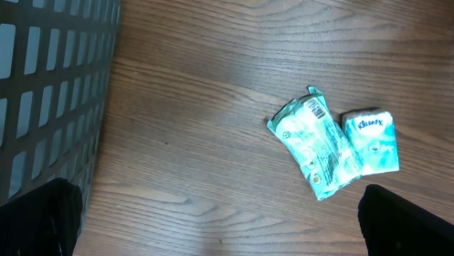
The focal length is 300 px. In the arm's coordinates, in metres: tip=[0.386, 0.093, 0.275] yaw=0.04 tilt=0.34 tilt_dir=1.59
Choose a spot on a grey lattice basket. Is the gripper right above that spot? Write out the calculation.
Grey lattice basket: at (47, 47)
Going straight down, the gripper lands at: (216, 92)
Offset right in the picture ≈ -0.099 m
Offset up in the picture ≈ 0.050 m
Picture right, in the arm's axes = (cos(yaw), sin(yaw)) = (cos(0.04), sin(0.04)) = (0.999, 0.040)
Picture up, in the arm's axes = (-sin(yaw), cos(yaw)) = (-0.040, 0.999)
Move = offset right * picture right + offset up * picture up = -0.099 * (0.999, 0.040) + 0.050 * (-0.040, 0.999) = (-0.101, 0.046) m
Target = tip + move = (0.386, 0.093) + (-0.101, 0.046) = (0.285, 0.139) m
Length of the move = sqrt((-0.101)^2 + 0.046^2) = 0.111 m
Lined up (within 0.02 m)? 0.111 >= 0.02, so no
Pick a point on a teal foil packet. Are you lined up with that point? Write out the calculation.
Teal foil packet: at (302, 124)
Going straight down, the gripper lands at: (216, 92)
Offset right in the picture ≈ 0.105 m
Offset up in the picture ≈ -0.035 m
Picture right, in the arm's axes = (cos(yaw), sin(yaw)) = (cos(0.04), sin(0.04)) = (0.999, 0.040)
Picture up, in the arm's axes = (-sin(yaw), cos(yaw)) = (-0.040, 0.999)
Move = offset right * picture right + offset up * picture up = 0.105 * (0.999, 0.040) + (-0.035) * (-0.040, 0.999) = (0.106, -0.031) m
Target = tip + move = (0.386, 0.093) + (0.106, -0.031) = (0.492, 0.062) m
Length of the move = sqrt(0.106^2 + (-0.031)^2) = 0.110 m
Lined up (within 0.02 m)? 0.110 >= 0.02, so no
